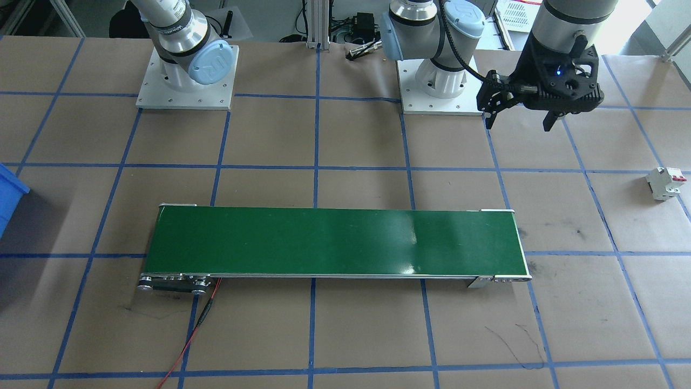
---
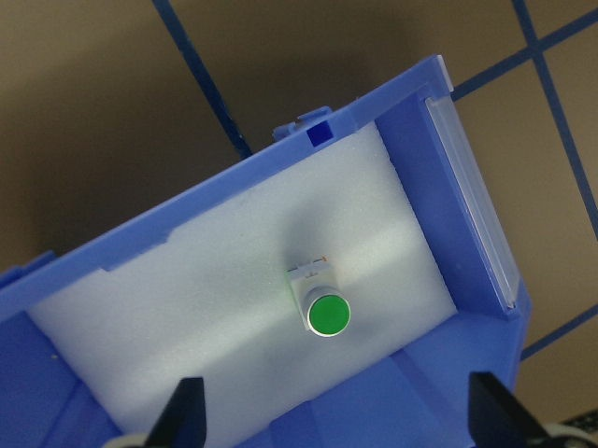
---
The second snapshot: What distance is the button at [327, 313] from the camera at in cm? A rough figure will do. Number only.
30
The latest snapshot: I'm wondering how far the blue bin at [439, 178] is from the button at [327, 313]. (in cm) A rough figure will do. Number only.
12
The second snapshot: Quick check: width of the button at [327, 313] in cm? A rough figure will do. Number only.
3
